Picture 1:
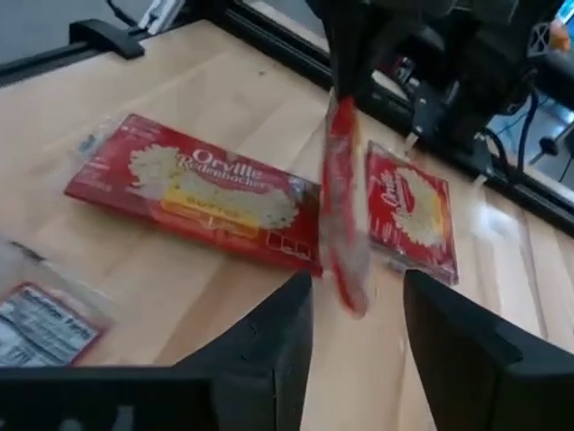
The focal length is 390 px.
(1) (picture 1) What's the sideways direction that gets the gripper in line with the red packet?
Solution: left
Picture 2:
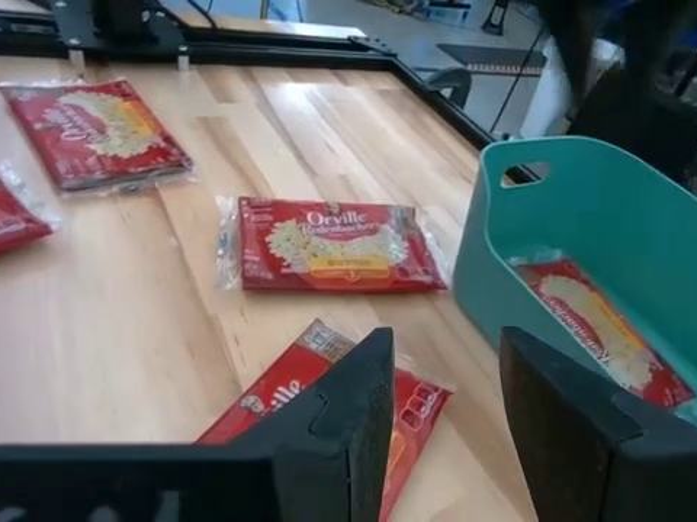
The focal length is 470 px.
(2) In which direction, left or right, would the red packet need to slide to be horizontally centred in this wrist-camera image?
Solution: left
